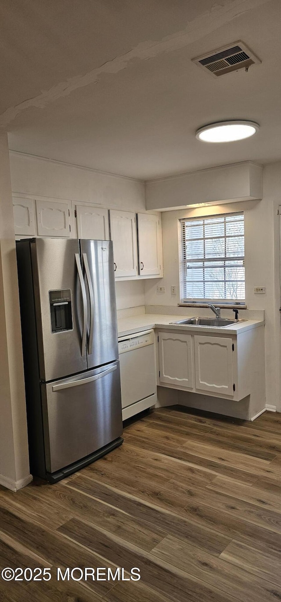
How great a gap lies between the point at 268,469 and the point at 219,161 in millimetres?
2641

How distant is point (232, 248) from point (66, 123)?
233 centimetres

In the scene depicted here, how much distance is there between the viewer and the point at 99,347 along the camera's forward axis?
3.26 metres

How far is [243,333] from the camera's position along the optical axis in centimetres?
376

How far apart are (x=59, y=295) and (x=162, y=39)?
175 cm

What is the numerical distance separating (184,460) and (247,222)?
2.36m

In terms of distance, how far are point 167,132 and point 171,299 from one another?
7.57ft

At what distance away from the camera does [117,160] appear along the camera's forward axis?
361cm

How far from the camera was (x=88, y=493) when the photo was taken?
9.15 ft

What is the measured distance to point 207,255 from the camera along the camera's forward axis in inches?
179

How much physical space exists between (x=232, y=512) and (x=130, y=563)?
74cm

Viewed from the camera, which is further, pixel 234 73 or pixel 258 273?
pixel 258 273

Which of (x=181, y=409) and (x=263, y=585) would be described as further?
(x=181, y=409)

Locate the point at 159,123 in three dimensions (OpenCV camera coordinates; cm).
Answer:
(12, -116, 269)

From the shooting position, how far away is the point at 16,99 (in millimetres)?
2221

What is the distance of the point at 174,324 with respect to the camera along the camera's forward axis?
4.14 meters

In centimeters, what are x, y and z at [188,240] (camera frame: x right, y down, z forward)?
(55, -69, 471)

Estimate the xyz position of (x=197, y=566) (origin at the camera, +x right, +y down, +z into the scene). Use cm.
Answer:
(29, 134, 208)

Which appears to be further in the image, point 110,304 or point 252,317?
point 252,317

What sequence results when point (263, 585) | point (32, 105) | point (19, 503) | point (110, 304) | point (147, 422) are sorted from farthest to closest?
point (147, 422), point (110, 304), point (19, 503), point (32, 105), point (263, 585)

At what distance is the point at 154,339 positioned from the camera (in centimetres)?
422

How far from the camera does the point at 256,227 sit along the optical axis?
4.11m

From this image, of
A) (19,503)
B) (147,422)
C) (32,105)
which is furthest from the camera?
(147,422)
